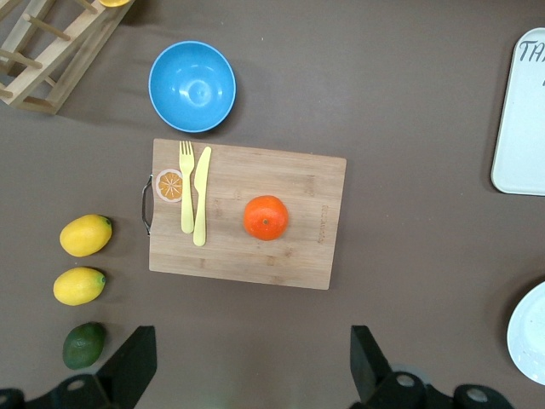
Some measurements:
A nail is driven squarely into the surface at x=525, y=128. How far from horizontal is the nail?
around 89°

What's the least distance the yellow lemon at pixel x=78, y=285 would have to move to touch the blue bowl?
around 290mm

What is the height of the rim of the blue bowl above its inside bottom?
around 40mm

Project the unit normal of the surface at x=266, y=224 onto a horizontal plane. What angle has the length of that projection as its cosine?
around 86°

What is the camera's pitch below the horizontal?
around 81°

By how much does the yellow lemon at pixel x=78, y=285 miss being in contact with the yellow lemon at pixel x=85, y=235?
around 28mm

